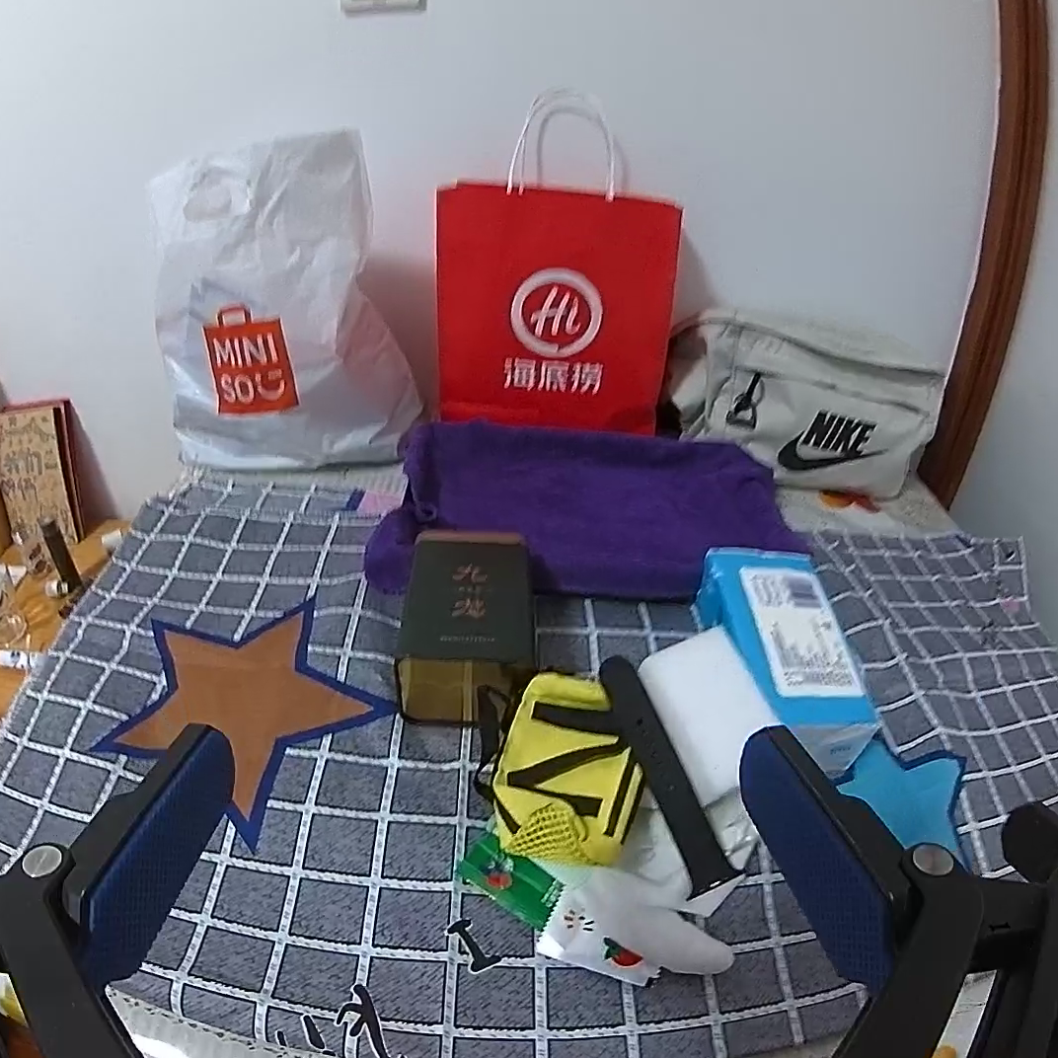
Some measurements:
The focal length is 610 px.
Of the two objects, the white Miniso bag at column 281, row 363 and the dark box at column 468, row 622, the one with the shorter real length is the dark box.
For horizontal centring in the image, the white Miniso bag at column 281, row 363 has to move to the right.
Since the white Miniso bag at column 281, row 363 won't move, the purple towel at column 616, row 515 must go to the left in the image to meet it.
Which way the dark box at column 468, row 622 moves to reach the white Miniso bag at column 281, row 363, left or right in the image: left.
The white Miniso bag at column 281, row 363, as compared with the yellow pouch, is found further to the left in the image.
